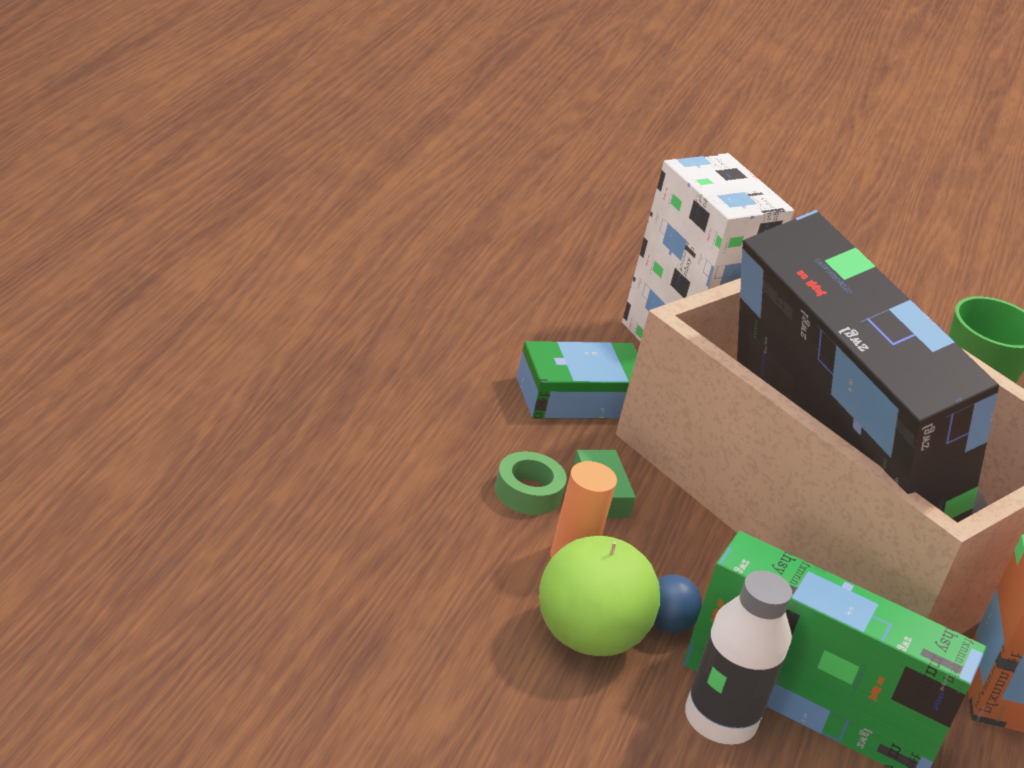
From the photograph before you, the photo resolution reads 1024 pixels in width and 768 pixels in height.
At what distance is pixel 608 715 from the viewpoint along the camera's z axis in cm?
107.1

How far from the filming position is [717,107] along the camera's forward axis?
186.1 cm

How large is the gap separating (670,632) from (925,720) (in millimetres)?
183

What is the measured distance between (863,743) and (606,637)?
7.18 inches

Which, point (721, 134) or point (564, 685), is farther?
point (721, 134)

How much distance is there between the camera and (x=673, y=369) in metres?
1.251

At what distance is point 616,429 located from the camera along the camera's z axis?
1.328 metres

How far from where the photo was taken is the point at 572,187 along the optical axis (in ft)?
5.400

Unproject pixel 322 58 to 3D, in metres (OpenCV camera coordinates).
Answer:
(-0.205, -0.352, 1.781)

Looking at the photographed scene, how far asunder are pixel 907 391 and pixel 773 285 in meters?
0.144

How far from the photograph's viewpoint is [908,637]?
3.418 feet

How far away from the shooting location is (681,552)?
47.95 inches

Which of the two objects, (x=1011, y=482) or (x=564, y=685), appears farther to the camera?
(x=1011, y=482)

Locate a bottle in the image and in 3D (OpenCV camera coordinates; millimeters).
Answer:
[741, 661], at (143, 173, 1028)

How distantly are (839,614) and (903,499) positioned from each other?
0.113 meters

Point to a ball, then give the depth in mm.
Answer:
[677,604], 1121 mm

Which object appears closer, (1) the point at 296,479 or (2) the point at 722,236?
(1) the point at 296,479

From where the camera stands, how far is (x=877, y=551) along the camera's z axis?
1.147 meters

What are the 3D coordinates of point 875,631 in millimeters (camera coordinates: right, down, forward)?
(229, 156, 1041)
